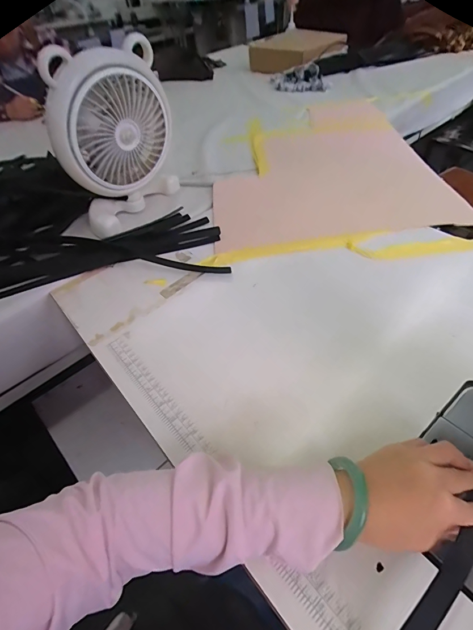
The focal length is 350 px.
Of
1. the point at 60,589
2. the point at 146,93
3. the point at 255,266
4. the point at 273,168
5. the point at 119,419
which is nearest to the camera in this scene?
the point at 60,589

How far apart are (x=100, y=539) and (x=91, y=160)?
1.890 feet

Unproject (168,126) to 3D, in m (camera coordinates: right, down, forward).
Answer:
(-0.129, -0.358, 0.659)

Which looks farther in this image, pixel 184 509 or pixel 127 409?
pixel 127 409

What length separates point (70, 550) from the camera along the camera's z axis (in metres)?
0.244

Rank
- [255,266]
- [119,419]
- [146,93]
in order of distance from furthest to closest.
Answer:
[119,419] → [146,93] → [255,266]

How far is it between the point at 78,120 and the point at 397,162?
2.074ft

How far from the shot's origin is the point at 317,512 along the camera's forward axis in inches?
10.41

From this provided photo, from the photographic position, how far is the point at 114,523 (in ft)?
0.847

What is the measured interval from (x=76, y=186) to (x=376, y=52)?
1374 mm

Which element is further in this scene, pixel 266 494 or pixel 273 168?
pixel 273 168

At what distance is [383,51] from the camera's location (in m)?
1.418

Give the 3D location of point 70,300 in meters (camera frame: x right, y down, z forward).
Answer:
(-0.254, -0.022, 0.531)

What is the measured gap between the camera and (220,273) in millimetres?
531

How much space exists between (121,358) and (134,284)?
0.134 meters

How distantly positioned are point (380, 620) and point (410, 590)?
31 mm

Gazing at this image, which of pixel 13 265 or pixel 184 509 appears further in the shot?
pixel 13 265

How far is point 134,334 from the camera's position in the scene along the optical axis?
0.478m

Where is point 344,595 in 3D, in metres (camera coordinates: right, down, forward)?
(0.083, 0.216, 0.268)

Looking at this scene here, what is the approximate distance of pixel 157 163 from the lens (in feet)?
2.220

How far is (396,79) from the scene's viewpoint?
1228 millimetres

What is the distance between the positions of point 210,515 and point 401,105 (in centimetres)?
116.8

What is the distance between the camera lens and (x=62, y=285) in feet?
1.846
